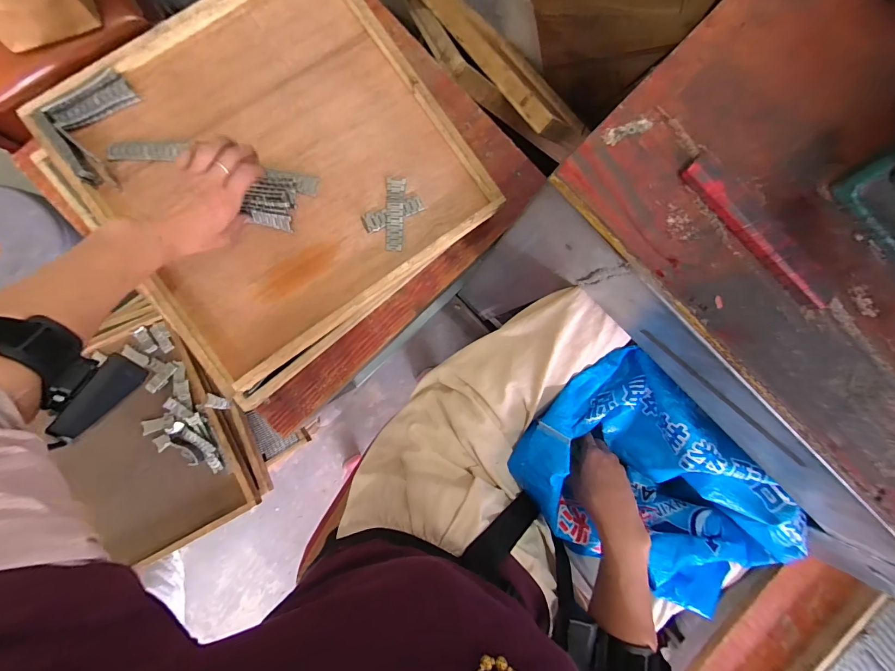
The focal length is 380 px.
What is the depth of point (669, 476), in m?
0.406
